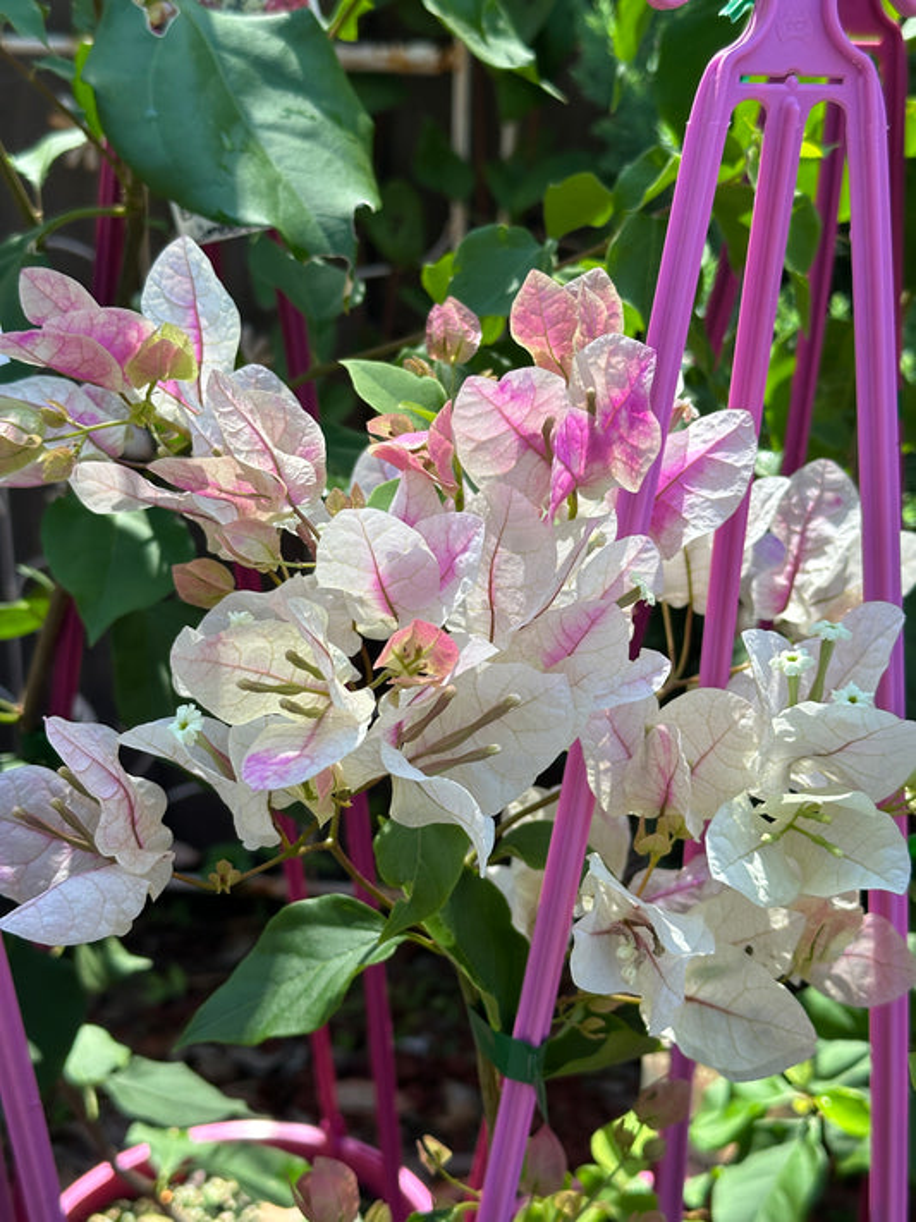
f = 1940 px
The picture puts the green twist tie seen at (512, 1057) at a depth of 54.7 cm.
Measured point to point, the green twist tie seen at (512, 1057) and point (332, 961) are 6.5 cm apart.
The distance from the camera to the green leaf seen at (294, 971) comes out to 57.3 cm.
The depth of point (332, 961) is 57.9 cm.
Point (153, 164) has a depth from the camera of 60.8 cm.
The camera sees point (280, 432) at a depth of 52.2 cm.
